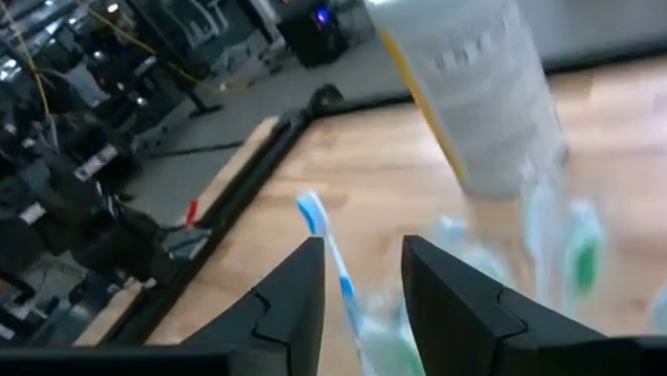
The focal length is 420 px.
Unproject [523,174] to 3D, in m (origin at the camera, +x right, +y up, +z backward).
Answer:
(0.168, 0.012, -0.370)

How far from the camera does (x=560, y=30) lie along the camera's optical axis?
2.112 metres

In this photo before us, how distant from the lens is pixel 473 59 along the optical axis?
1.006 ft

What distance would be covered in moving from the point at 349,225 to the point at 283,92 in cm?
335.0

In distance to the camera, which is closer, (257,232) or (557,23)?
(257,232)

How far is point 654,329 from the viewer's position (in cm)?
25.5

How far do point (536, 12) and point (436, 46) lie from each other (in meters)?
2.482

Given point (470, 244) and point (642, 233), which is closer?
point (642, 233)

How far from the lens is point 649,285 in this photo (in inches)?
10.77

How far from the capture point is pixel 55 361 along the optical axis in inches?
1.41

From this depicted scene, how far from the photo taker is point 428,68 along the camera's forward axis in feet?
1.058

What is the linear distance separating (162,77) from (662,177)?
4.862 meters

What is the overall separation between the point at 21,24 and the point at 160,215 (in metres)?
2.403

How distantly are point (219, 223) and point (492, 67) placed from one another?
46.3 centimetres

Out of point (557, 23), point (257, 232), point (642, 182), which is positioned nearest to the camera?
point (642, 182)

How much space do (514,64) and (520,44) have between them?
0.016 metres

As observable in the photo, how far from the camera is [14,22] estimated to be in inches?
147.77

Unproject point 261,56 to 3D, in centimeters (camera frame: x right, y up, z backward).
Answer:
(-80.9, 146.5, -465.3)

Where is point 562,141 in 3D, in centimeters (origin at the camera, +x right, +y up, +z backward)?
(21.0, 4.3, -38.2)

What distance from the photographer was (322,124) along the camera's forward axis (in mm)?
733

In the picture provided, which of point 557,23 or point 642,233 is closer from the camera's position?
point 642,233

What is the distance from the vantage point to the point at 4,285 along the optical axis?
33.3 centimetres

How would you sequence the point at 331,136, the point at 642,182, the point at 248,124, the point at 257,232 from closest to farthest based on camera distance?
1. the point at 642,182
2. the point at 257,232
3. the point at 331,136
4. the point at 248,124
